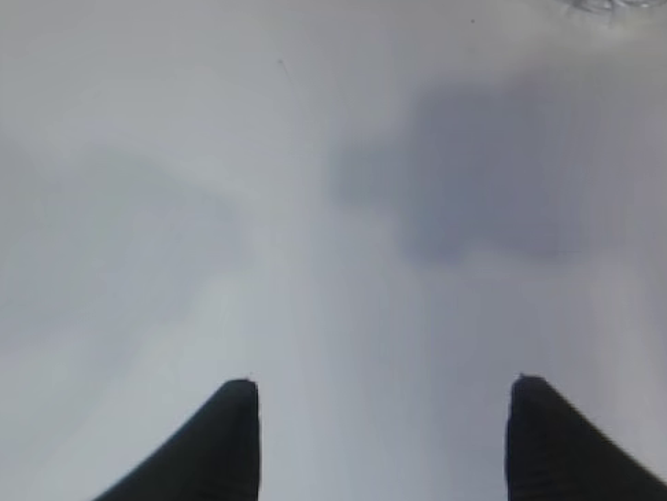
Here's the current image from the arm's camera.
does the point at (578,74) exceed 0.6 metres in distance from the camera
A. No B. Yes
A
What's the depth of the point at (94,238) in this frame?
A. 0.078 metres B. 0.044 metres C. 0.245 metres D. 0.138 metres
C
What distance is the point at (400,115) from the camera at?
A. 0.755 metres B. 0.358 metres C. 0.247 metres D. 0.520 metres
C
